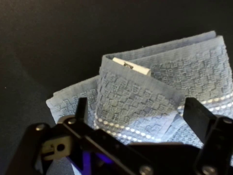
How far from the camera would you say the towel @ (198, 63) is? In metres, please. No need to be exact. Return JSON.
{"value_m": 0.17}
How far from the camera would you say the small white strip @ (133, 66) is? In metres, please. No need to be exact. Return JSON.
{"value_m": 0.16}
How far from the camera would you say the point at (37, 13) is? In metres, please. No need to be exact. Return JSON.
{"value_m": 0.19}
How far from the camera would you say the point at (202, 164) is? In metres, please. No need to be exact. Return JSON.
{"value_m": 0.08}
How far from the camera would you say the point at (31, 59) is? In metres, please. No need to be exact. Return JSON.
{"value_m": 0.20}
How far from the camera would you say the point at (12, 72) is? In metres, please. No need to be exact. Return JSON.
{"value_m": 0.20}
